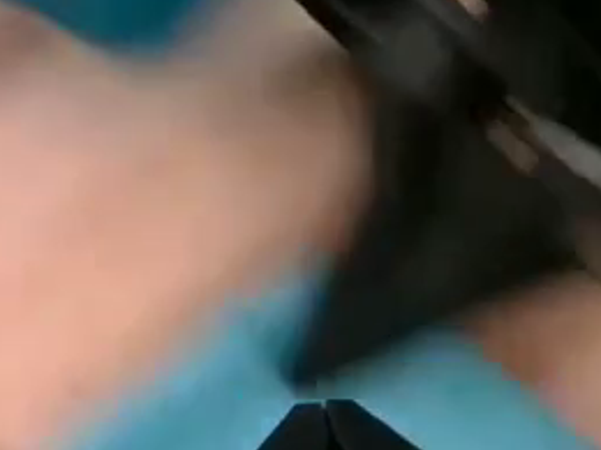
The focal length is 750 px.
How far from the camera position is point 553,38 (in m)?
0.154

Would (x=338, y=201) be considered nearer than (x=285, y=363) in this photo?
No

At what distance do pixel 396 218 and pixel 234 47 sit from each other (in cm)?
10.4

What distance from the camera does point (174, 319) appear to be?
0.198 m

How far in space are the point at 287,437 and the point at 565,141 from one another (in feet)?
0.315

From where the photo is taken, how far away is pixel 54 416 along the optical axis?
0.596ft

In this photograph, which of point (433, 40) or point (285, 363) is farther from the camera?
point (285, 363)

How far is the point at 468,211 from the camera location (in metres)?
0.161

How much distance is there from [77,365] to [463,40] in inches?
4.78

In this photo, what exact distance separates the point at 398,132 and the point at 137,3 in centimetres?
10.0

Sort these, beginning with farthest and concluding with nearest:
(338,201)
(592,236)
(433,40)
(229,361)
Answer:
1. (338,201)
2. (229,361)
3. (433,40)
4. (592,236)

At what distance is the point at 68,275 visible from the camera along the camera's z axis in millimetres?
202

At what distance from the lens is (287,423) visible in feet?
0.312

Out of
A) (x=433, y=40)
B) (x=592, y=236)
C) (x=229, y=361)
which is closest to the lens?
(x=592, y=236)

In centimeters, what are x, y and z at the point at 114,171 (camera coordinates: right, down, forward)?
(-5.5, -1.5, 22.0)

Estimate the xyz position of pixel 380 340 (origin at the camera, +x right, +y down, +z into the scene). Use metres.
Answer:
(0.018, 0.026, 0.168)

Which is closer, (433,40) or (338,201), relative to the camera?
(433,40)

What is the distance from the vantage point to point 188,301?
20.1 centimetres

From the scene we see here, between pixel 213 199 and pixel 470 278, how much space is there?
0.280 ft

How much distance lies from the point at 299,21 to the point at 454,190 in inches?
4.47

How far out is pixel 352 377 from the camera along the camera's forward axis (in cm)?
17.6

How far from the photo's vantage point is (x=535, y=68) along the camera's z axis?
15.8 centimetres

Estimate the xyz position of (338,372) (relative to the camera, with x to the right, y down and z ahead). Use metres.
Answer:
(0.009, 0.035, 0.174)
